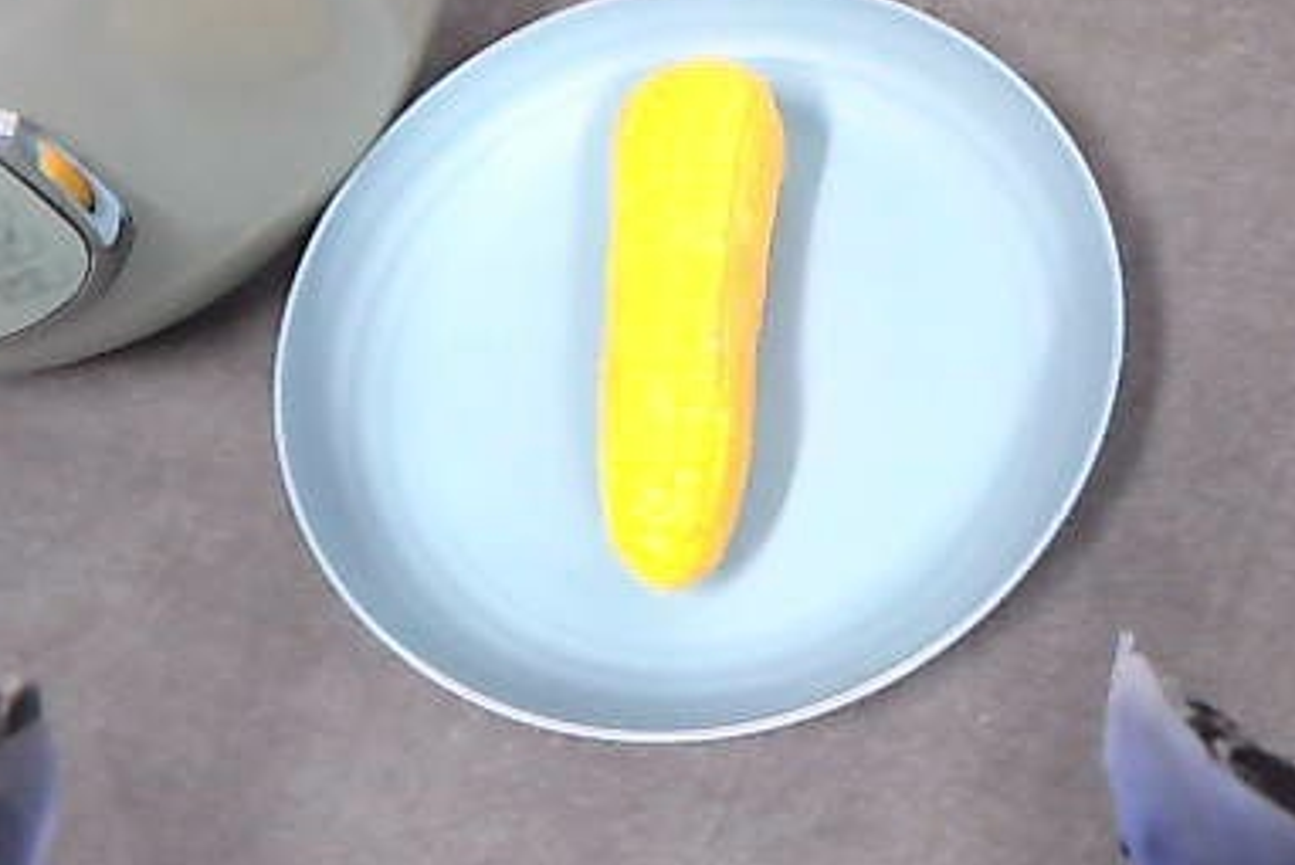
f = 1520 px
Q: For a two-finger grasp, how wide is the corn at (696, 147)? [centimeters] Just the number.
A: 3.4
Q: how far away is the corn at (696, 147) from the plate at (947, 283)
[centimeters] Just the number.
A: 6.9
